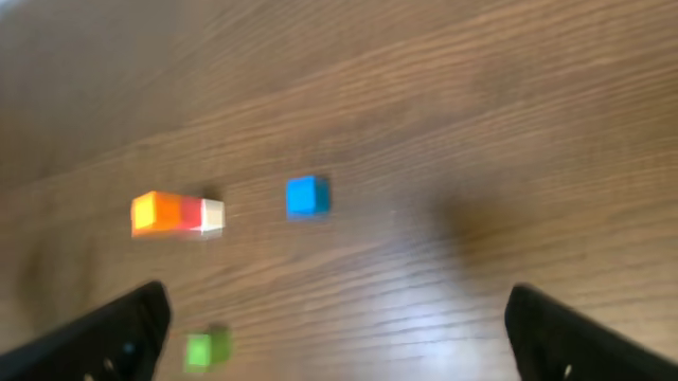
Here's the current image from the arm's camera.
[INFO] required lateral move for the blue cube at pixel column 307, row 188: Left
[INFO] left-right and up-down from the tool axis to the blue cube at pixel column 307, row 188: Left 0.027 metres, then down 0.053 metres
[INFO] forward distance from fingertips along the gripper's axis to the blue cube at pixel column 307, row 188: 0.172 metres
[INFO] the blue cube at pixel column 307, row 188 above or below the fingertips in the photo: Above
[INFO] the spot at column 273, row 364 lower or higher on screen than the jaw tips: Lower
